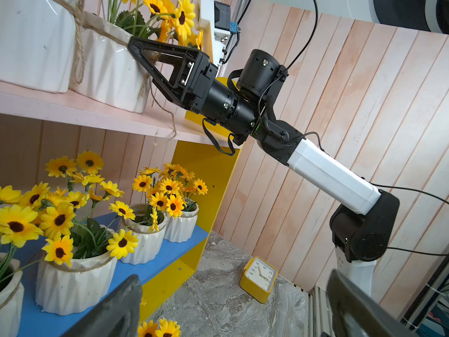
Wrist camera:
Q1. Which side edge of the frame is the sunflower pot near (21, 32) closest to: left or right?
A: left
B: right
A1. A

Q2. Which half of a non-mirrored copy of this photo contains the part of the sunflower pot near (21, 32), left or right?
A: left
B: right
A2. A

